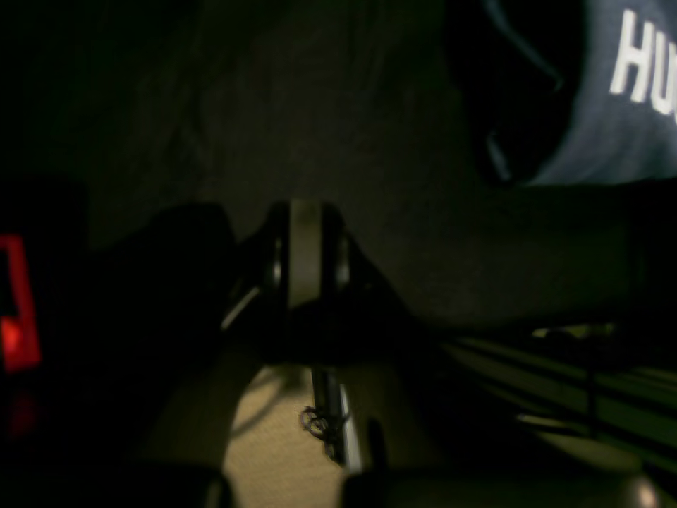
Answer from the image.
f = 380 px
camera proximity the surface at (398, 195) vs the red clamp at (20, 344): the red clamp at (20, 344)
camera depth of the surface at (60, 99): 152 mm
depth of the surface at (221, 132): 172 mm
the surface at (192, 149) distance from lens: 168 mm
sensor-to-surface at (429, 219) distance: 204 mm
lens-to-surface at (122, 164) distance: 159 mm
